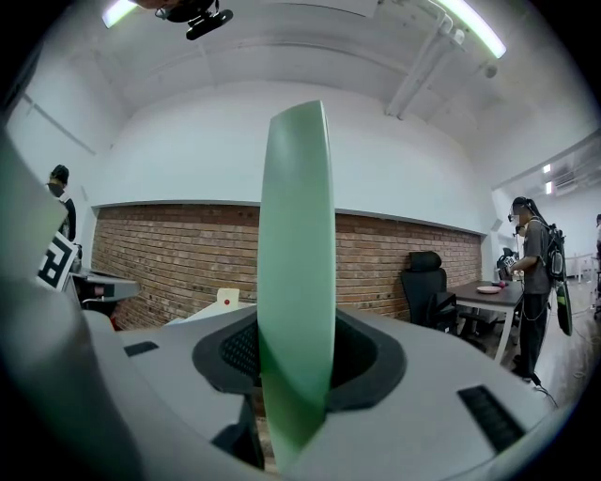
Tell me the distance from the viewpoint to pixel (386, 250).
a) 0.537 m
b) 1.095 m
b
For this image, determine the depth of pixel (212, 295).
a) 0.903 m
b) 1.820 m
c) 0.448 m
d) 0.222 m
a
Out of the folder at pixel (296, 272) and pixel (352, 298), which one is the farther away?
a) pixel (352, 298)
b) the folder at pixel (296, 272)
a
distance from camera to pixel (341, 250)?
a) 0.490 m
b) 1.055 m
b
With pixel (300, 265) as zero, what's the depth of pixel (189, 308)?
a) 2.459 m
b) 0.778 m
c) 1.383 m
b
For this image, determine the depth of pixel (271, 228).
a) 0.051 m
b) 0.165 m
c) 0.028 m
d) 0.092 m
d
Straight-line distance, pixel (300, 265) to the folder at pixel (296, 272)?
0.005 m
